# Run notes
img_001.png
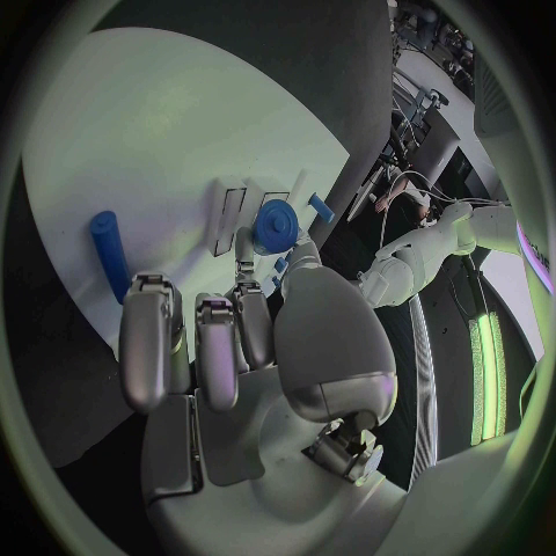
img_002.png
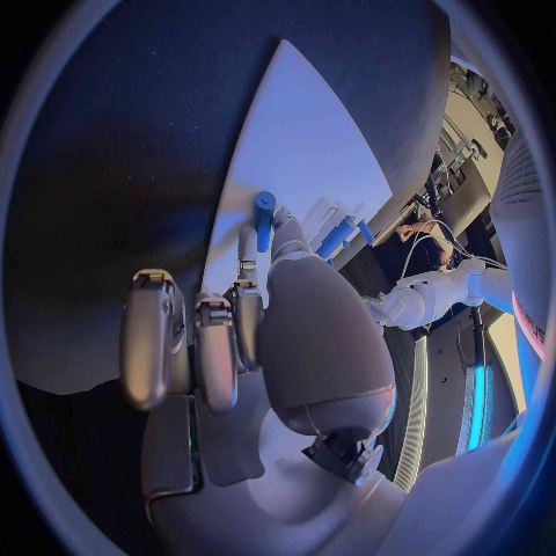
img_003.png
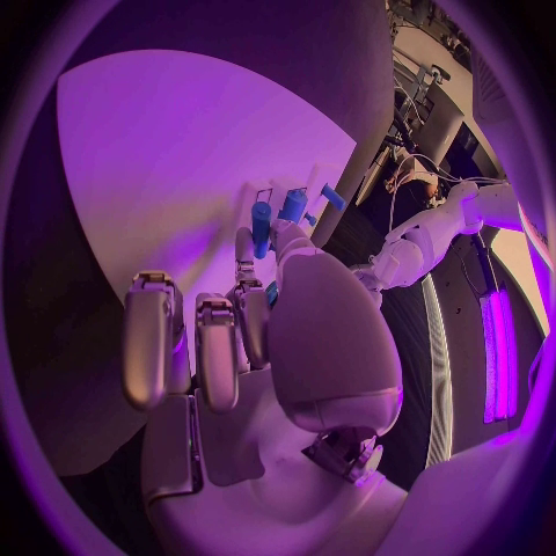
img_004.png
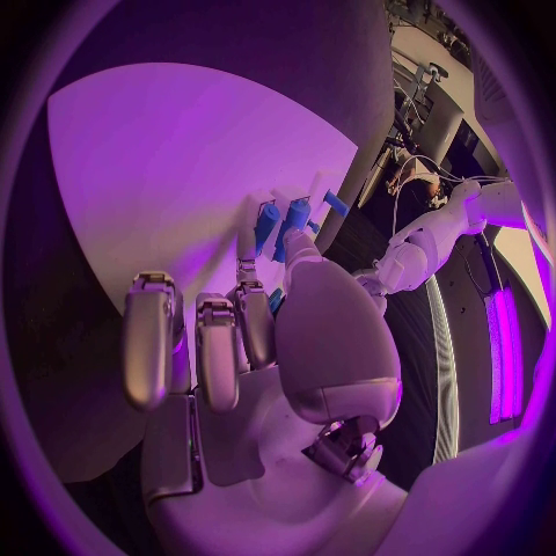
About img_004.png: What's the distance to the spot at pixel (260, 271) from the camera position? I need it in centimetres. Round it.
22
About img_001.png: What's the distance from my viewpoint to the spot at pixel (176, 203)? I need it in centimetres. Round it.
8
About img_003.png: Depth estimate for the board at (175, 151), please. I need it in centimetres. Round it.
6
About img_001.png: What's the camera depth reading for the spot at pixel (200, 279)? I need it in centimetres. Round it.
15
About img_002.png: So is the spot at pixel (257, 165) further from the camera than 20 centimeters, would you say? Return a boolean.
False
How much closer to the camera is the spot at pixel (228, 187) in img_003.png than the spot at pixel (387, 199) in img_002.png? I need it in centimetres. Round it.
19
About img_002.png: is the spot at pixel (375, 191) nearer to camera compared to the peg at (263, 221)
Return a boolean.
False
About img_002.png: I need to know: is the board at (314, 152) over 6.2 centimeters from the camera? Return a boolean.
True
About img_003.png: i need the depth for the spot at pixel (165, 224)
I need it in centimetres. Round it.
8
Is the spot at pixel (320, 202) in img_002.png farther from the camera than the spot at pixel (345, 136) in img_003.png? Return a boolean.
False
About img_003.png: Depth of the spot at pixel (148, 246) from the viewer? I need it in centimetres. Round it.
8
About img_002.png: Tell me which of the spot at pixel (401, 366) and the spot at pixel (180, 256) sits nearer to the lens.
spot at pixel (180, 256)
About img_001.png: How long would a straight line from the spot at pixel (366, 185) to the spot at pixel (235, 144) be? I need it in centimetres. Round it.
186
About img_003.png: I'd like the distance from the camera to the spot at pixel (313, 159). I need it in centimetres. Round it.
16
